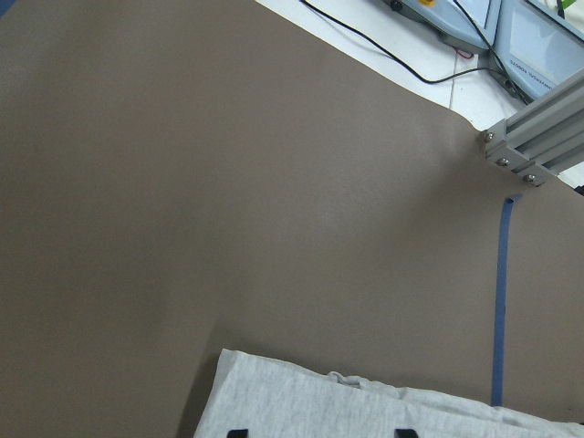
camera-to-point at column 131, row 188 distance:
9.8 inches
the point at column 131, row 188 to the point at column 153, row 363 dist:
3.9 inches
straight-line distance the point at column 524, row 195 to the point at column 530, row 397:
6.9 inches
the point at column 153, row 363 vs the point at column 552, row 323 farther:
the point at column 552, row 323
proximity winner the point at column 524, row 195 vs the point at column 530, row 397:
the point at column 530, row 397
